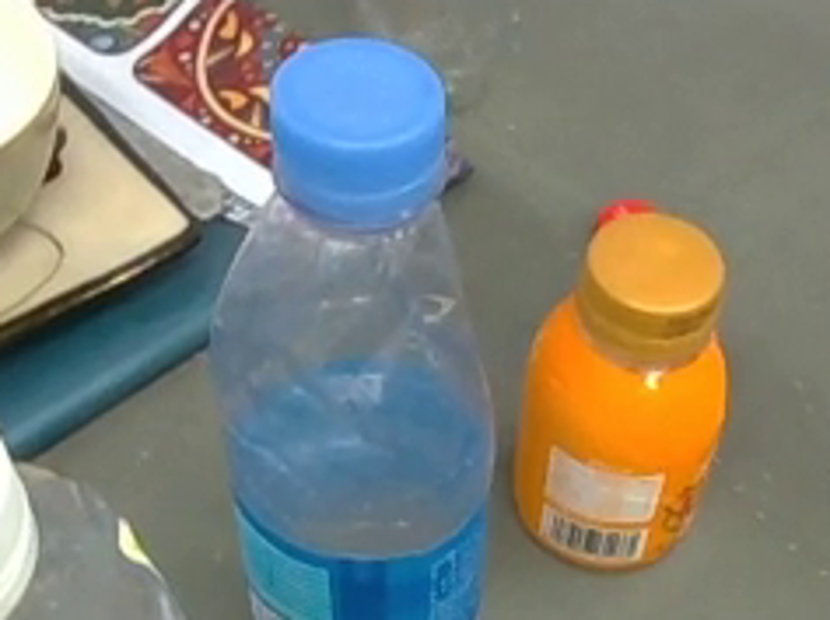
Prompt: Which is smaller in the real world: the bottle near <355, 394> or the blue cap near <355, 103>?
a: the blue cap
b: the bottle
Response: a

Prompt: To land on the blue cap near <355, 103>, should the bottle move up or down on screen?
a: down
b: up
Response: b

